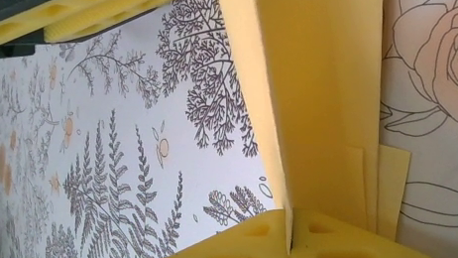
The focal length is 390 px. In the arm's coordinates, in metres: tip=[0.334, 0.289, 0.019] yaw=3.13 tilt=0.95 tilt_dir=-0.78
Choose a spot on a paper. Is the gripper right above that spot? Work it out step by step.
Paper: at (311, 21)
Going straight down, the gripper lands at: (312, 222)
Error right in the picture ≈ 0.011 m
Error up in the picture ≈ 0.048 m
Picture right, in the arm's axes = (cos(yaw), sin(yaw)) = (cos(3.13), sin(3.13)) = (-1.000, 0.012)
Picture up, in the arm's axes = (-sin(yaw), cos(yaw)) = (-0.012, -1.000)
Move = error right · picture right + error up · picture up = 0.011 · (-1.000, 0.012) + 0.048 · (-0.012, -1.000) = (-0.012, -0.048) m
New position = tip + move = (0.334, 0.289) + (-0.012, -0.048) = (0.322, 0.241) m
Length of the move = √((-0.012)² + (-0.048)²) = 0.049 m
Lined up (within 0.02 m)? 0.049 ≥ 0.02, so no
